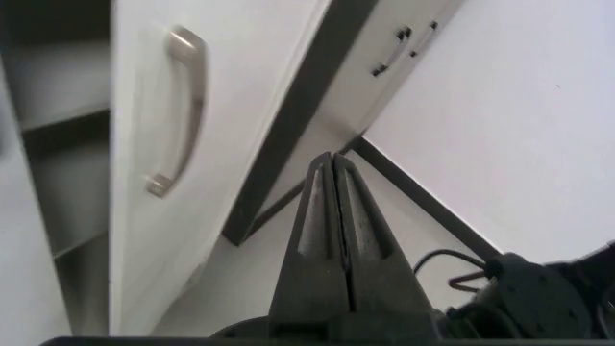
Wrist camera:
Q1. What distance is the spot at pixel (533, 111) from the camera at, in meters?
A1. ~1.041 meters

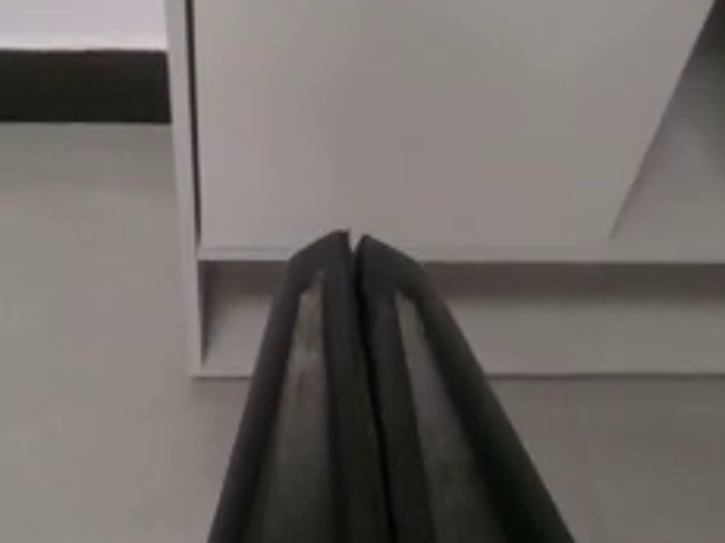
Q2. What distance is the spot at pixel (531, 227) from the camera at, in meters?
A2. ~0.667 meters

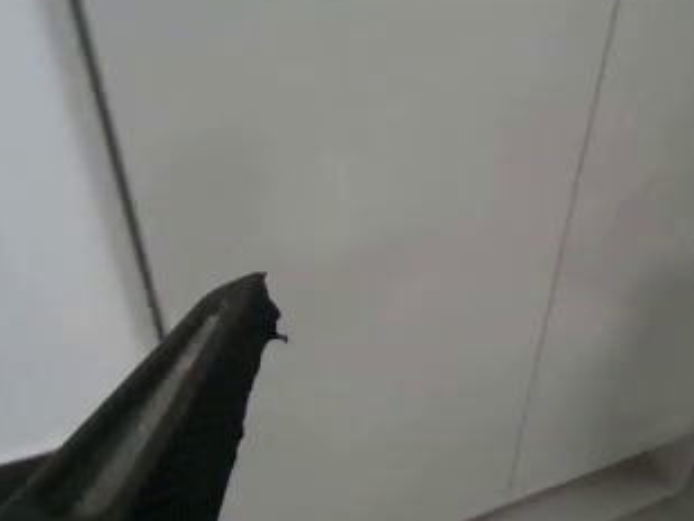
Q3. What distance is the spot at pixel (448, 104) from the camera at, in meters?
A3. ~0.402 meters

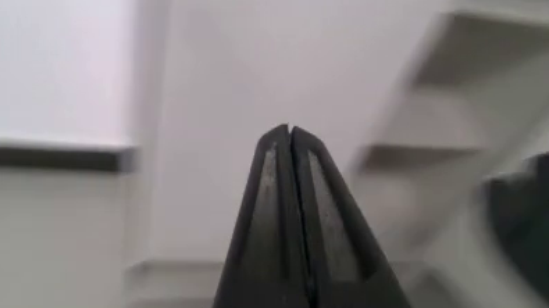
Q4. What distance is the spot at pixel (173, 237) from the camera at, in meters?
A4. ~0.599 meters

